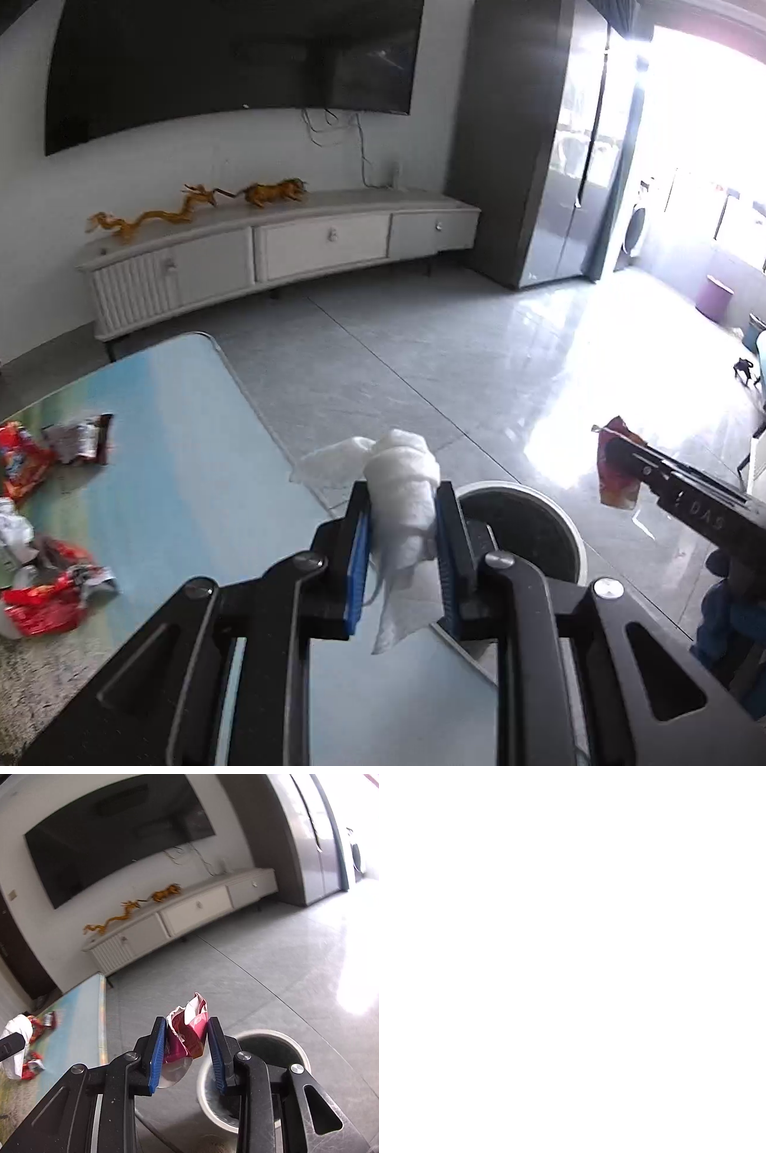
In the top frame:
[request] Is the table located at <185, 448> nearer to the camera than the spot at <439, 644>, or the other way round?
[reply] spot at <439, 644>
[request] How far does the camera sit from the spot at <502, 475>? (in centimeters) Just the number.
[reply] 87.3
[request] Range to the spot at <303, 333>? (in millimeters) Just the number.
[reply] 1310
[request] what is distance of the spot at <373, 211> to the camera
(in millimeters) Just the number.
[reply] 1409
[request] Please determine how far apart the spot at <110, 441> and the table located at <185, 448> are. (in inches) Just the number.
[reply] 3.5
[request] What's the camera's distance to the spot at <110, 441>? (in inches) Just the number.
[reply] 10.9
